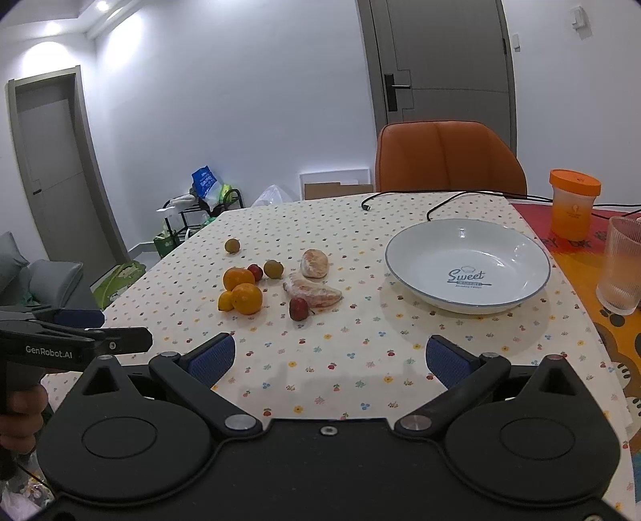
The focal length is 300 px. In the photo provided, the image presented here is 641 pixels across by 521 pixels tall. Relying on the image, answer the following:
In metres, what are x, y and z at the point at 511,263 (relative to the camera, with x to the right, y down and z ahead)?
(0.242, -0.003, 0.345)

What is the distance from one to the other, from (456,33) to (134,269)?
305.8 cm

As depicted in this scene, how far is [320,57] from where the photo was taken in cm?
150.5

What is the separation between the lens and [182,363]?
0.296 feet

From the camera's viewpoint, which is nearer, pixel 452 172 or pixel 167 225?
pixel 452 172

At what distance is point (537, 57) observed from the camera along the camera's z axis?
3.005 ft

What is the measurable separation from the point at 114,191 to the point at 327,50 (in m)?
2.25

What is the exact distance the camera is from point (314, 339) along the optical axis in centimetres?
30.1

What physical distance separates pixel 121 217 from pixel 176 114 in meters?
1.21

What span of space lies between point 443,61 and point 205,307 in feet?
5.88

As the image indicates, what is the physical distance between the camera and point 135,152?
2072mm

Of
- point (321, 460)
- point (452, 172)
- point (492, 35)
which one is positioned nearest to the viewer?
point (321, 460)

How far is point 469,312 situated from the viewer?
273 millimetres

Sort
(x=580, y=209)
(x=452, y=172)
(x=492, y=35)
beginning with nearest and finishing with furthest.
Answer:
1. (x=580, y=209)
2. (x=452, y=172)
3. (x=492, y=35)

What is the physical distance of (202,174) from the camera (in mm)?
1893

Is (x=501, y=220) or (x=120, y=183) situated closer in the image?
(x=501, y=220)

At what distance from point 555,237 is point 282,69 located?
5.911 ft

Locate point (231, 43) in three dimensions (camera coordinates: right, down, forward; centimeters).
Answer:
(-65.1, -148.4, 151.8)

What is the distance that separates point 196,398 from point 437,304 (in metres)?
0.26

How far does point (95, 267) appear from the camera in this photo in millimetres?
2204

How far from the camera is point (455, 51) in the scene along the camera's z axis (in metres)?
1.31

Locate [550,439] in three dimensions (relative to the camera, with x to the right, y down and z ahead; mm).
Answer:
(46, 36, 41)

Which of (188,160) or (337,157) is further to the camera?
(188,160)
